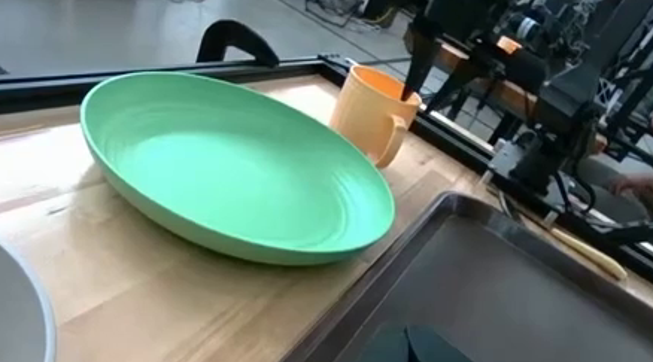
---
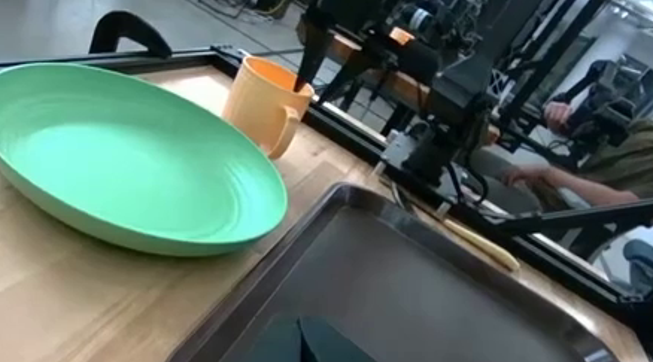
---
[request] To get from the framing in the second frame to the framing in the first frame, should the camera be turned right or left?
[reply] left
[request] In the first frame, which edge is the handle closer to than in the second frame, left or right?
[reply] right
